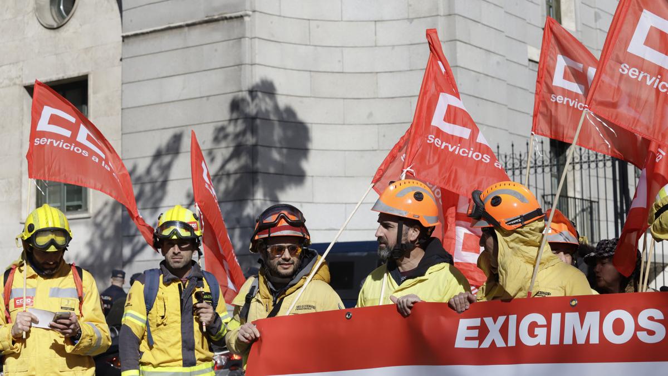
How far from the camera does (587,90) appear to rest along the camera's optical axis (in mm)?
7211

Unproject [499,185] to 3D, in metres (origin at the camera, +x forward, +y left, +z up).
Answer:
(4.53, -0.86, 0.01)

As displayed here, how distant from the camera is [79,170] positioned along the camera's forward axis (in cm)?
734

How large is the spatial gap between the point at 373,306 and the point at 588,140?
2.78m

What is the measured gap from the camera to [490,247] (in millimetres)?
4387

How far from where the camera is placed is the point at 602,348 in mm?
3816

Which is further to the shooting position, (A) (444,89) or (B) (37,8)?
(B) (37,8)

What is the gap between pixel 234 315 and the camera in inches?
209

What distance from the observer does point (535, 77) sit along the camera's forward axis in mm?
16438

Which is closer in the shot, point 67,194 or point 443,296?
point 443,296

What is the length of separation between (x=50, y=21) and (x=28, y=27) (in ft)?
1.82

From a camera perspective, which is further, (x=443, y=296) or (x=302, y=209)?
(x=302, y=209)

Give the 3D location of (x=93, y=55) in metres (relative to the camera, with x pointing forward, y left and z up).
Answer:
(15.84, 4.38, 2.41)

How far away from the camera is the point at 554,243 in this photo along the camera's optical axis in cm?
625

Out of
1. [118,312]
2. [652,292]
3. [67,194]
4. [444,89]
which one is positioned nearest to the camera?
[652,292]

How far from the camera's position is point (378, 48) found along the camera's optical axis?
14508 mm

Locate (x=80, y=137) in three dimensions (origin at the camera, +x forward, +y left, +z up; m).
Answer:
(7.38, 2.14, 0.43)

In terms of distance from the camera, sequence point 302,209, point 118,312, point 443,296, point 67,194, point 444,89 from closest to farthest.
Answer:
point 443,296 < point 444,89 < point 118,312 < point 302,209 < point 67,194

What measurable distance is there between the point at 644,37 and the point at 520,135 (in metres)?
10.4

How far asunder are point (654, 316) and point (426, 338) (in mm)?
1100

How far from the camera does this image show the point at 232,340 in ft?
16.3

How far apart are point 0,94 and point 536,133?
43.2 feet

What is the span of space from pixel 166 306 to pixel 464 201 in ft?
8.58
